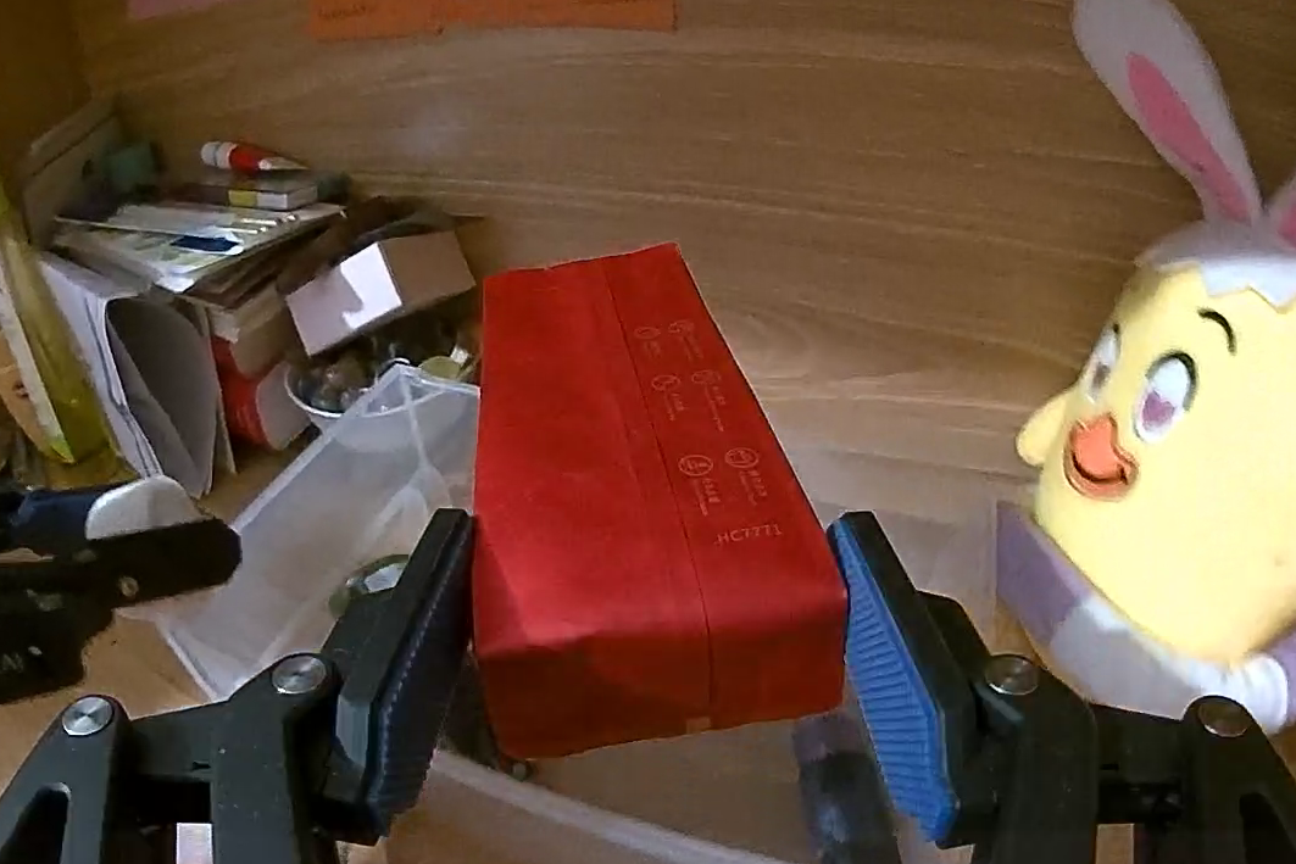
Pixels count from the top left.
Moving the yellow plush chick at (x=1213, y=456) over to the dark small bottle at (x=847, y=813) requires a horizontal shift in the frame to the left.
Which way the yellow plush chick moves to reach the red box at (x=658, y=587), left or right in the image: left.
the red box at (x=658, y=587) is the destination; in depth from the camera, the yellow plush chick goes closer
